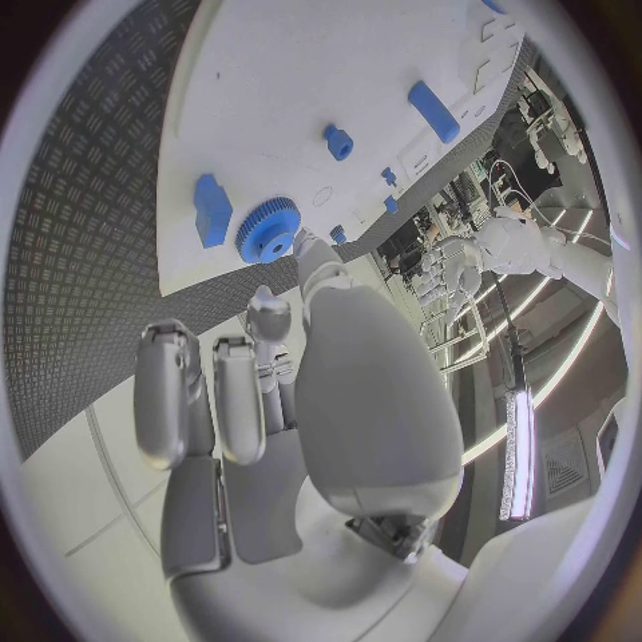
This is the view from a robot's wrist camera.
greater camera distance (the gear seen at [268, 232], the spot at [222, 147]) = The gear seen at [268, 232]
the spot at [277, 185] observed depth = 116 mm
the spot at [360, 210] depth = 262 mm
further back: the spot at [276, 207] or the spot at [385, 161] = The spot at [385, 161]
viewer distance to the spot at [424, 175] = 292 mm
